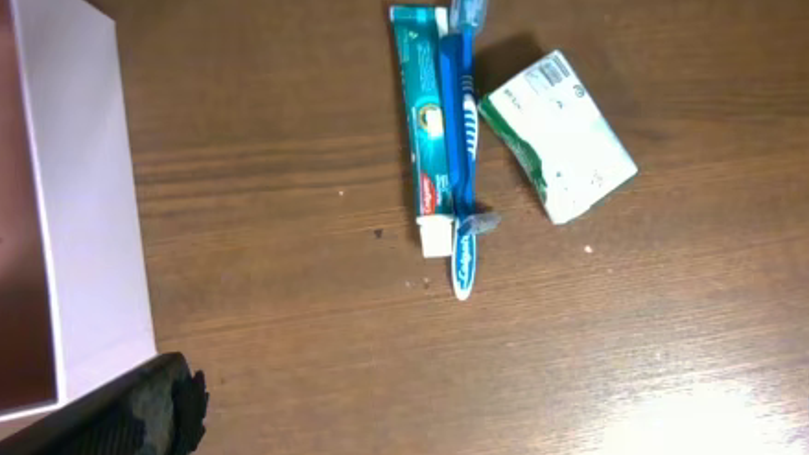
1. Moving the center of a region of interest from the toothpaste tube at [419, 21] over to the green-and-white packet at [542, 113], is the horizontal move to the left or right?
Right.
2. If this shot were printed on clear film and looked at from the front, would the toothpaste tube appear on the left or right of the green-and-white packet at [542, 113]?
Left.
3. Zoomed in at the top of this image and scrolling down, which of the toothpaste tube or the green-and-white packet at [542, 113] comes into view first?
The toothpaste tube.
